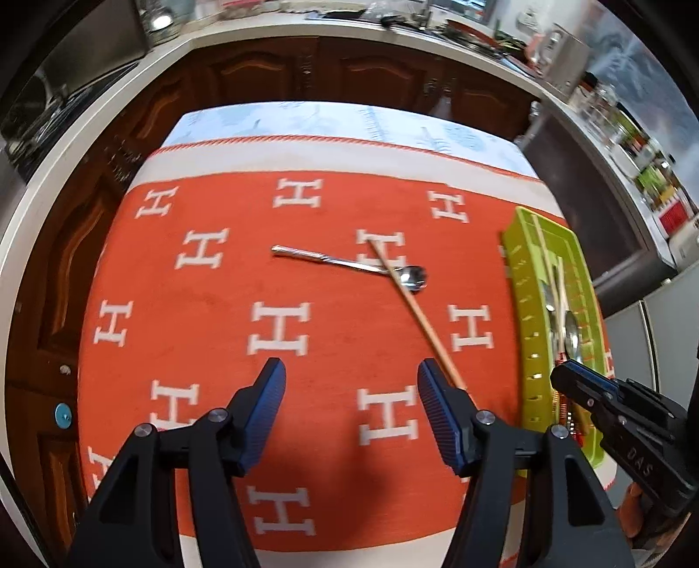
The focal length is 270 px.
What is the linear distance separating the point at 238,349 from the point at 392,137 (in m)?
0.35

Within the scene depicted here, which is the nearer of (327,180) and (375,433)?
(375,433)

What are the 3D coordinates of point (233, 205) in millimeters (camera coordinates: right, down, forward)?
(-121, -97, 255)

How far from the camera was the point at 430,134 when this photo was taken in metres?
0.37

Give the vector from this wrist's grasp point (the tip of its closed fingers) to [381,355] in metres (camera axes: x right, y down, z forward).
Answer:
(0.028, 0.013, 0.085)

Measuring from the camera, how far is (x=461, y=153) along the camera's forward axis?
363 millimetres

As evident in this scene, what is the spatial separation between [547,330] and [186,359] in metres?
0.32

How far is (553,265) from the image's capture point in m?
0.29

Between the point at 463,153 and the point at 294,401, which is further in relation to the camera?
the point at 463,153

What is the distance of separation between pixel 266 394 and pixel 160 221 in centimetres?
25.6

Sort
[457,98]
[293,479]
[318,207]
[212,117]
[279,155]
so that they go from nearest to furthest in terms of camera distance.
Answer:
[293,479]
[318,207]
[279,155]
[212,117]
[457,98]

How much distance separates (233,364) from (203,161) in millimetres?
261

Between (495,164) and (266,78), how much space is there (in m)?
0.64

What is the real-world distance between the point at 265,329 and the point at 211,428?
146mm

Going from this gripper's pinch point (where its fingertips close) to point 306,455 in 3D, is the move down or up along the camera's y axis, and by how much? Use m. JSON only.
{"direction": "down", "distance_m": 0.084}

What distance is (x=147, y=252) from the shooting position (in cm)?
22.0

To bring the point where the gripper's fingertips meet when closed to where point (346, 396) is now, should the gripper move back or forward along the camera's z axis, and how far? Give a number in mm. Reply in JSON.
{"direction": "forward", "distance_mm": 68}

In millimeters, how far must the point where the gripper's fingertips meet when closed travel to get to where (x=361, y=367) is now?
83

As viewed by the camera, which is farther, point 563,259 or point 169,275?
point 563,259

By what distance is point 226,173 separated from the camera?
0.895ft

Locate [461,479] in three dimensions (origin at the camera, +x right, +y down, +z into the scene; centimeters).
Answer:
(9.8, 15.9, 17.8)

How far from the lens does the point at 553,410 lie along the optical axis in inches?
6.51

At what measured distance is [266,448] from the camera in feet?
0.57

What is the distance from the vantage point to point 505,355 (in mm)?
230

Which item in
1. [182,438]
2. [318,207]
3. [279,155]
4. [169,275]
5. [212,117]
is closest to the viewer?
[182,438]

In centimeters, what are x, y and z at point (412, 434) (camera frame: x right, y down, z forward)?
(5.1, 11.1, 19.2)

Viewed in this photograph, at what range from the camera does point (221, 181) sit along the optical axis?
267 millimetres
